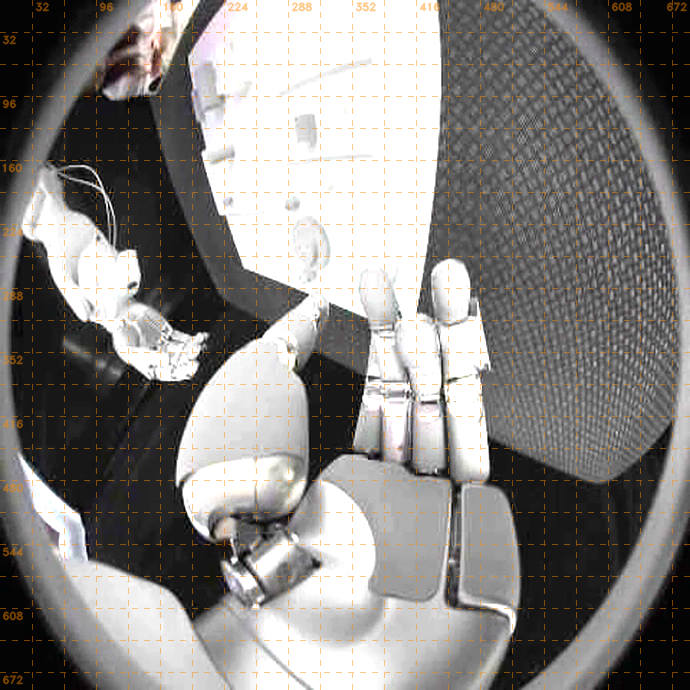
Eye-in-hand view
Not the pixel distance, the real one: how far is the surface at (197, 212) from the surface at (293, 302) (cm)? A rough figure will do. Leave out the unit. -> 37
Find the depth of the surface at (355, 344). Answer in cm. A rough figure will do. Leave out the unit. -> 33
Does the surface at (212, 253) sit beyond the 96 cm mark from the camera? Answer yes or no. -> No.
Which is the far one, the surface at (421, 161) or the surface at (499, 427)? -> surface at (499, 427)
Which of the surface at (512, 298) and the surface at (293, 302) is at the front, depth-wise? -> surface at (512, 298)
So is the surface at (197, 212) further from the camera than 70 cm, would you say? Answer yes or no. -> No.
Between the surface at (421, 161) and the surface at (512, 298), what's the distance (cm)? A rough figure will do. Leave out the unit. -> 12
